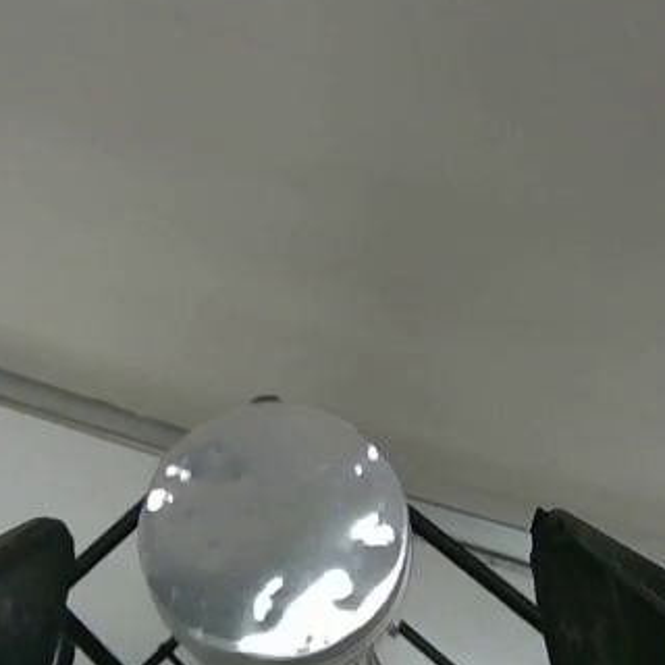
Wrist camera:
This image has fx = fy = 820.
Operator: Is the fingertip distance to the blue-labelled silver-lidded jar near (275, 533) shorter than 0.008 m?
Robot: no
